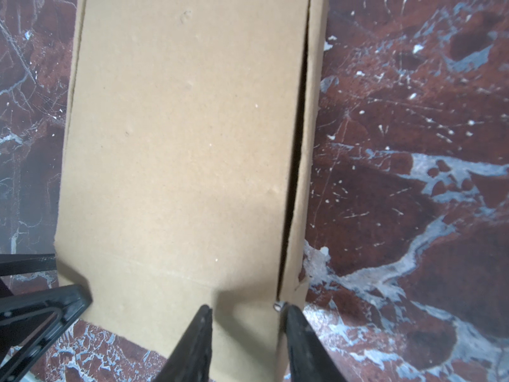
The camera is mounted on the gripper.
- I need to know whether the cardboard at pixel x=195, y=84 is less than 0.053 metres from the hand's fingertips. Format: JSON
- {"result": false}
